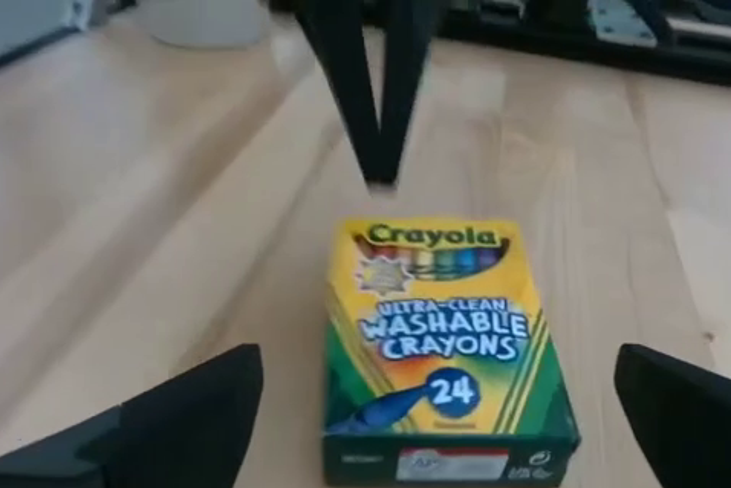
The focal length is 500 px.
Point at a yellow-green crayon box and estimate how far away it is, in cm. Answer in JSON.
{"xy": [447, 412], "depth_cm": 13.5}
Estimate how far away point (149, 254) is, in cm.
20.8
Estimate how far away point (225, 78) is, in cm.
33.5
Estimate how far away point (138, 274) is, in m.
0.199
